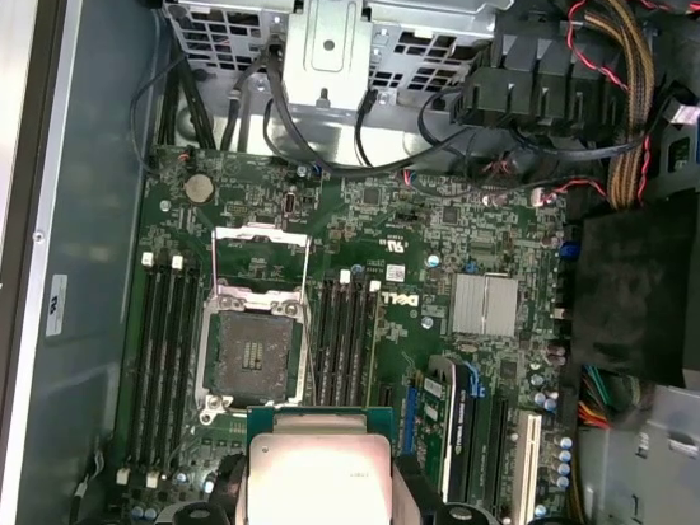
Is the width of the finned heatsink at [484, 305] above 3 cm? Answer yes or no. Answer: yes
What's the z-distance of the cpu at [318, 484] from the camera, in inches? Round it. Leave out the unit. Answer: 6
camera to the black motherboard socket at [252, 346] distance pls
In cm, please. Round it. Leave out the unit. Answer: 35
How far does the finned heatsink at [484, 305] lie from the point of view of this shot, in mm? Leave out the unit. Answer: 351
